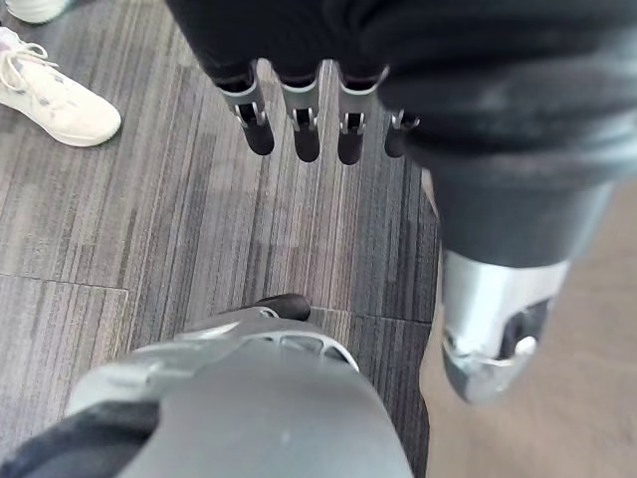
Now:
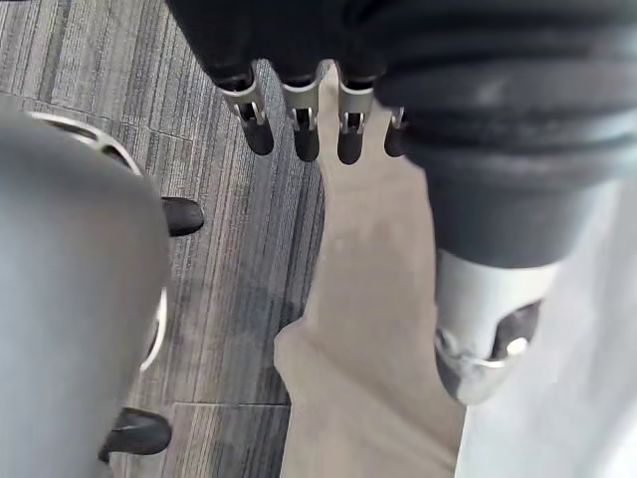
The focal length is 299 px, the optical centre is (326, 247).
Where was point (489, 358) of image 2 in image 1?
on the gripper
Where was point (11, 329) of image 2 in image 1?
out of view
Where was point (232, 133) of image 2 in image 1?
hidden
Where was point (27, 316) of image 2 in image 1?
out of view
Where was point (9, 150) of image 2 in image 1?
out of view
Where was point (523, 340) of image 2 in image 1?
on the gripper
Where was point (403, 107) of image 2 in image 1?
on the gripper
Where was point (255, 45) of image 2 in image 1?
on the gripper
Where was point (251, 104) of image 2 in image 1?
on the gripper
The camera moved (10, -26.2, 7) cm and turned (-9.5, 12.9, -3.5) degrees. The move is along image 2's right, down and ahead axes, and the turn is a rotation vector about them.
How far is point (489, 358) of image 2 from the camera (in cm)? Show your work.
Same point in image 1: it moves with the camera, so can't triangulate
Depth by eye ~ 5.9 cm
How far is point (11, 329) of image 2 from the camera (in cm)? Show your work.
Same point in image 1: out of view, so can't triangulate
Depth by eye ~ 8.0 cm
